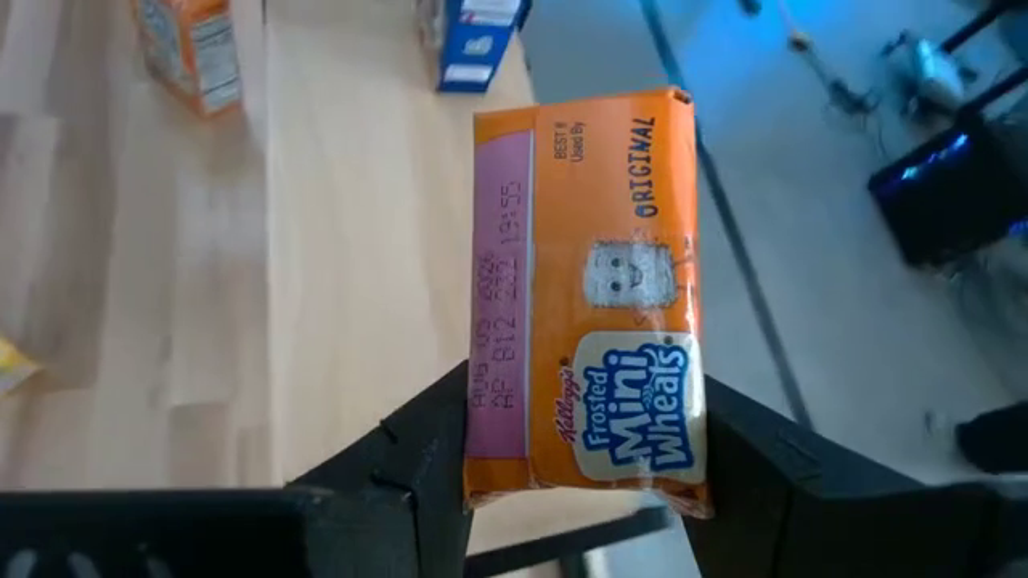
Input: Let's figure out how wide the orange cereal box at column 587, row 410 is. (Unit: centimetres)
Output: 3.6cm
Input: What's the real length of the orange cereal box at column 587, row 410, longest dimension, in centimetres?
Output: 6.4cm
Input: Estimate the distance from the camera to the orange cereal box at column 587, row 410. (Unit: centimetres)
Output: 8.0cm
